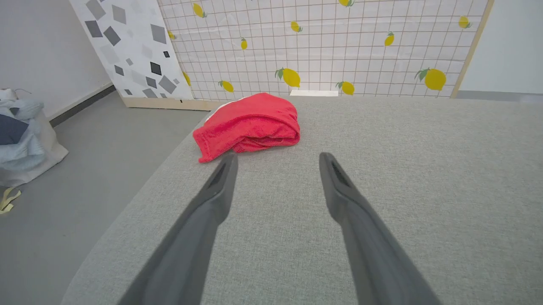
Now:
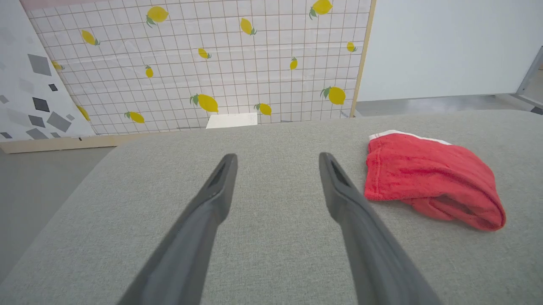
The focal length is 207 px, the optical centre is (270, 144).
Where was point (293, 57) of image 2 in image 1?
[390, 32]
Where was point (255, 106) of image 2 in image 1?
[338, 84]
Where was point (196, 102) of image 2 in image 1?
[280, 76]
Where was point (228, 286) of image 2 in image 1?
[326, 220]
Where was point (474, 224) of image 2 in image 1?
out of view
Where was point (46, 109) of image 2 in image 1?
[159, 73]
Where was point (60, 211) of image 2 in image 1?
[184, 144]
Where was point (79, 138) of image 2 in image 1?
[181, 100]
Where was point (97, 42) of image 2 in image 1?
[205, 15]
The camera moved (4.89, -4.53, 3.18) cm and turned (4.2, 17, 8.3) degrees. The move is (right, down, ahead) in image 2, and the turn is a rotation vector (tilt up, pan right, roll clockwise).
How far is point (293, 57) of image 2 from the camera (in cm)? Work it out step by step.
Same point in image 1: (390, 32)
Lens distortion: small
Corrected for the turn = (390, 32) rotated by (-4.2, -17, -8.3) degrees = (302, 51)
Disparity in x = 302 - 293 = 9 px, too small to triangulate
Estimated depth ~ 84.0 cm
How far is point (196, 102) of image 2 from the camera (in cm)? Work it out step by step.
Same point in image 1: (280, 76)
Lens distortion: small
Corrected for the turn = (280, 76) rotated by (-4.2, -17, -8.3) degrees = (209, 94)
Disparity in x = 209 - 196 = 13 px
Pixels from centre = 209 - 270 = -61 px
Depth = (focal length * move right - pixels from centre * move ahead) / disparity = (207 * 4.89 - (-61) * 3.18) / 13 = (1012.23 - (-193.98)) / 13 = 1206.21 / 13 = 92.8 cm
